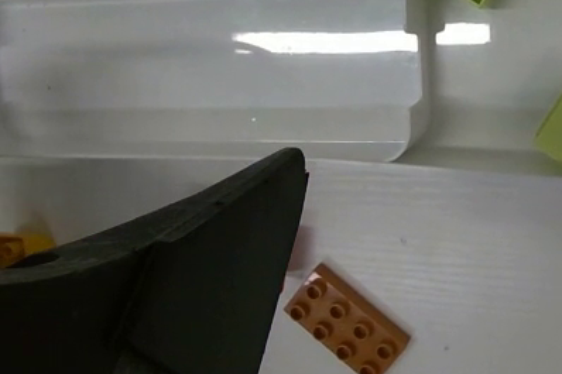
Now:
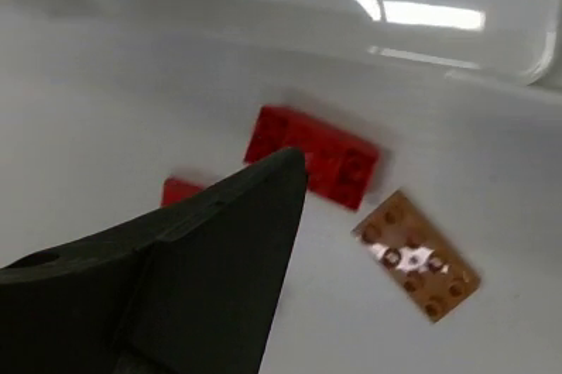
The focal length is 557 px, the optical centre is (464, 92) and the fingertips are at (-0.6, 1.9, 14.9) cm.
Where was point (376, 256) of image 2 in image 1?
[307, 329]
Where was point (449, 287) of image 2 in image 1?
[377, 350]
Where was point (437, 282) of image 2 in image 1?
[366, 347]
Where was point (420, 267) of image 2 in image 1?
[348, 335]
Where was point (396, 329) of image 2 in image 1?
out of view
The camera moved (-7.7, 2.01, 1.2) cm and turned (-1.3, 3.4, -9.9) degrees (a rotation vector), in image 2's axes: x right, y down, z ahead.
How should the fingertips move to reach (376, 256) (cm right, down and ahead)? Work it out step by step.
Same point in image 1: (307, 329)
Lens distortion: small
Corrected for the turn = (307, 329) rotated by (1.3, -3.4, 9.9) degrees = (234, 285)
Parallax in x = 234 - 376 = -142 px
Pixels from centre = 234 - 464 = -230 px
Depth = (focal length × move right - pixels from centre × move ahead) / parallax = (557 × (-7.7) - (-230) × 1.2) / (-142) = (-4288.9 - (-276)) / (-142) = -4012.9 / (-142) = 28.3 cm
Right of the camera = (x - centre x) × depth / focal length = (376 - 464) × 28.3 / 557 = -4.5 cm
Down from the camera = (y - centre y) × depth / focal length = (256 - 92) × 28.3 / 557 = 8.3 cm
From the fingertips = (right, down, depth) - fingertips = (-4.5, 8.3, 28.3) - (-0.6, 1.9, 14.9) = (-3.9, 6.4, 13.4) cm
If I closed now, would that point be between the fingertips? no
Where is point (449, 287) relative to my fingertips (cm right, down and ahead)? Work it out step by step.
Same point in image 1: (377, 350)
Lens distortion: small
Corrected for the turn = (377, 350) rotated by (1.3, -3.4, 9.9) degrees = (302, 317)
Parallax in x = 302 - 449 = -147 px
Pixels from centre = 302 - 464 = -162 px
Depth = (focal length × move right - pixels from centre × move ahead) / parallax = (557 × (-7.7) - (-162) × 1.2) / (-147) = (-4288.9 - (-194.4)) / (-147) = -4094.5 / (-147) = 27.9 cm
Right of the camera = (x - centre x) × depth / focal length = (449 - 464) × 27.9 / 557 = -0.8 cm
Down from the camera = (y - centre y) × depth / focal length = (287 - 92) × 27.9 / 557 = 9.8 cm
From the fingertips = (right, down, depth) - fingertips = (-0.8, 9.8, 27.9) - (-0.6, 1.9, 14.9) = (-0.2, 7.9, 13.0) cm
If I closed now, would that point be between the fingertips? no
